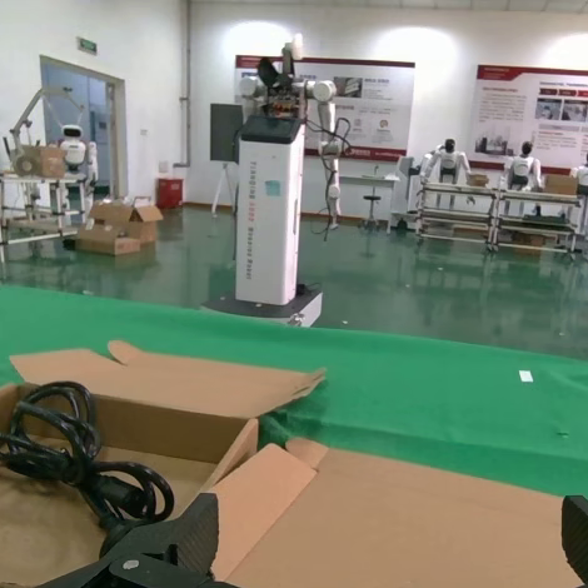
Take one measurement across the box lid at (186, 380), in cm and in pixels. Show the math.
True size ~ 30.7 cm
Edge pixels: (14, 356), (300, 396)
Size in pixels = sqrt((300 - 14)**2 + (396 - 356)**2) = 289 px
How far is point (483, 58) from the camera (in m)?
6.137
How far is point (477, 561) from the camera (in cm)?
34.9
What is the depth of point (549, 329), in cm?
338.1
